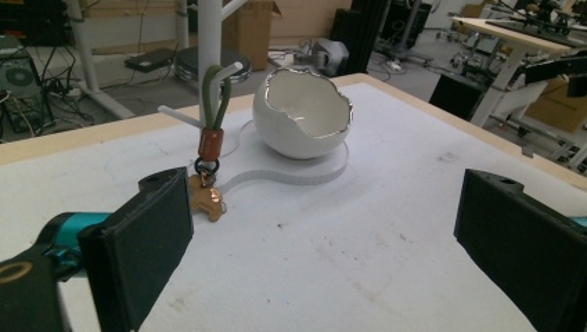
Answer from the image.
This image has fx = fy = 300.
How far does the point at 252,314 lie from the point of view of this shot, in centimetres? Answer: 25.3
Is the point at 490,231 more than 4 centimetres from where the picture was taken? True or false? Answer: true
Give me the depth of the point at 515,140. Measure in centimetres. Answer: 223.9
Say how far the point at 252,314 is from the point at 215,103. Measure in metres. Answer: 0.202
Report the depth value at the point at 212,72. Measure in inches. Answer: 10.9
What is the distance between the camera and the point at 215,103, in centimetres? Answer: 30.4
